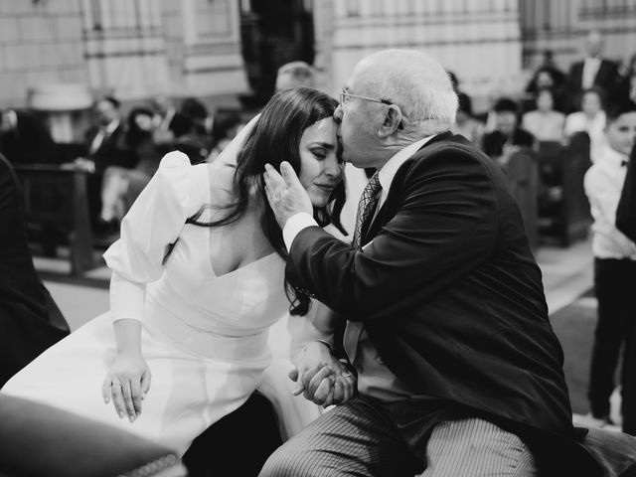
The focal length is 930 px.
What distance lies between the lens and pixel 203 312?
3182 millimetres

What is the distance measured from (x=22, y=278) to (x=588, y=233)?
783 centimetres

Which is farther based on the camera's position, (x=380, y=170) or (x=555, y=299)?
(x=555, y=299)

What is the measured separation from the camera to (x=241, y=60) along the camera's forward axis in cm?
1805

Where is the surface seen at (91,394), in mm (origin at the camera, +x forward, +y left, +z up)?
(3037, 737, -507)

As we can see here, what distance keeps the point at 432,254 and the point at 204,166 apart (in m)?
1.07

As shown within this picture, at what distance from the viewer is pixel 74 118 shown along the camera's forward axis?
48.6 ft

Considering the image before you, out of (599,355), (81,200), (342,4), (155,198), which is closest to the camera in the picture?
(155,198)

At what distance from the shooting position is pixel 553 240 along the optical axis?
10188 mm

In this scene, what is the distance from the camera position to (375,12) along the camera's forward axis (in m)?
14.1

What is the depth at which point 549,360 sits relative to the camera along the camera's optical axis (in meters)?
2.59

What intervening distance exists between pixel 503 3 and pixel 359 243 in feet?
42.3

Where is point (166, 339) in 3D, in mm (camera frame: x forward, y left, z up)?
(3246, 528, -351)

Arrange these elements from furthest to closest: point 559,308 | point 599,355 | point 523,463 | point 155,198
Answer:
1. point 559,308
2. point 599,355
3. point 155,198
4. point 523,463

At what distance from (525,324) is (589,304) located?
5.21m

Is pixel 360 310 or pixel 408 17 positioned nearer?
pixel 360 310

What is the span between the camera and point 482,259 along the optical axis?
252cm

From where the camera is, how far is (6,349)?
4.11m

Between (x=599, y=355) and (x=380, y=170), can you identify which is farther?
(x=599, y=355)

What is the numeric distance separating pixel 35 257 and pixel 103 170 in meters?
1.22

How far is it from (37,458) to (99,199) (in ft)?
30.7

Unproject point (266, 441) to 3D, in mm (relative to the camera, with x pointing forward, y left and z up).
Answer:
(3412, 187, -744)

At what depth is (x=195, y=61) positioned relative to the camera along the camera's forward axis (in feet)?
55.9
